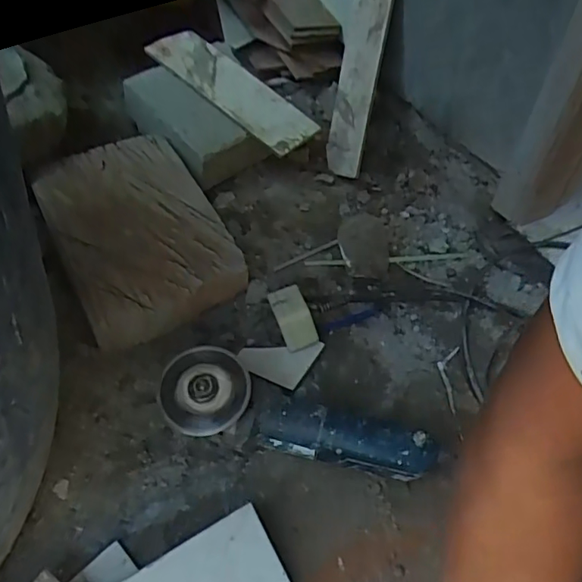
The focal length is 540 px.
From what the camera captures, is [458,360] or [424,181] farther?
[424,181]

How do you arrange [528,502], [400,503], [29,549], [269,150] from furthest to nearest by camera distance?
[269,150] > [400,503] > [29,549] > [528,502]

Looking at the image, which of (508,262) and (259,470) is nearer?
(259,470)

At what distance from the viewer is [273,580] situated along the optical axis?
0.500 meters

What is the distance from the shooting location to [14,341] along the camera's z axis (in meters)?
0.358

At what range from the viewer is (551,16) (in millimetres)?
572

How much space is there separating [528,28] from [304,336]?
0.434 metres

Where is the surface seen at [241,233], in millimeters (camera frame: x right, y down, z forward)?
(-75, -87, 813)

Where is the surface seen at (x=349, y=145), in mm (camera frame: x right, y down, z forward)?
(95, -235, 873)

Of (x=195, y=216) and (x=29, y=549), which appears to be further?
(x=195, y=216)

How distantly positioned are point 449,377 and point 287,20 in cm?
75.2

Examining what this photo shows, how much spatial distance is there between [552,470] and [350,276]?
49.6 cm

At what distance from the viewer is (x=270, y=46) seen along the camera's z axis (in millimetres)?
1059

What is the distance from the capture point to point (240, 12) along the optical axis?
111.2cm

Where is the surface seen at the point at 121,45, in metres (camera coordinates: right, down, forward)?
(-0.299, -0.434, 0.955)

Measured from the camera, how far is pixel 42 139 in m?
0.751

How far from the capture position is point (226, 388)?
1.812 feet

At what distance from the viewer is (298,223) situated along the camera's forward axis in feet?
2.738

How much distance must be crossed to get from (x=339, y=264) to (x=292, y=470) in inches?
11.99

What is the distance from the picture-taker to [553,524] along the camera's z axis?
275 millimetres

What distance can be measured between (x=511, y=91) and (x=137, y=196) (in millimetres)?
522

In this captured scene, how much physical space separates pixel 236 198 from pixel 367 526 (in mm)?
511

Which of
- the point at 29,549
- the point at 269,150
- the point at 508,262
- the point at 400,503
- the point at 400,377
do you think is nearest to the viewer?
the point at 29,549
